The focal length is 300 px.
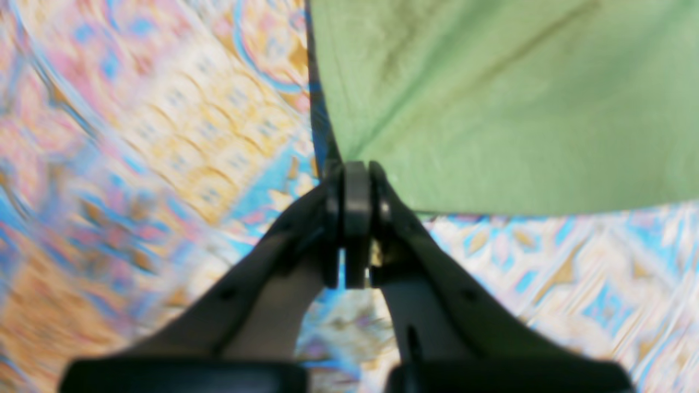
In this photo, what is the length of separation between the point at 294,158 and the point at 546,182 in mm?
159

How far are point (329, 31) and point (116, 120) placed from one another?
15.1 cm

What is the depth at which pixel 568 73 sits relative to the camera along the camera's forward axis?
186mm

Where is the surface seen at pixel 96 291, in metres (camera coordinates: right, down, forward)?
(-0.169, 0.060, 0.192)

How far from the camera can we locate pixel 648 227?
18.6 cm

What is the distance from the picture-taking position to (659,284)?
0.607ft

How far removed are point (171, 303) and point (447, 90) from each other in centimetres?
22.2

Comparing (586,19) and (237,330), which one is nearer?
(237,330)

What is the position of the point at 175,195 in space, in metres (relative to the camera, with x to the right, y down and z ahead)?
(-0.117, -0.003, 0.192)

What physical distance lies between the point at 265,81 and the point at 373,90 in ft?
0.233

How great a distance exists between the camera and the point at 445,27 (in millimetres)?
182

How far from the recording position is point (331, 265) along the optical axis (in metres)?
0.100

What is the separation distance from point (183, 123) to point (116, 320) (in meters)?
0.136

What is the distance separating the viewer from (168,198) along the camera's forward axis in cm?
19.2

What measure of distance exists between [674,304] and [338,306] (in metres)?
0.214

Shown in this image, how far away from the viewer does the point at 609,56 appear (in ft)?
0.606

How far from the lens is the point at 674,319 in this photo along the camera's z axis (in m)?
0.184

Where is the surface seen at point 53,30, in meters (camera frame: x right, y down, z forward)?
(-0.202, -0.114, 0.194)

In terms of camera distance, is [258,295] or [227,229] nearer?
[258,295]

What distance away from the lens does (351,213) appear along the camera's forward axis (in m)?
0.092

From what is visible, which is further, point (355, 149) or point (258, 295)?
point (355, 149)
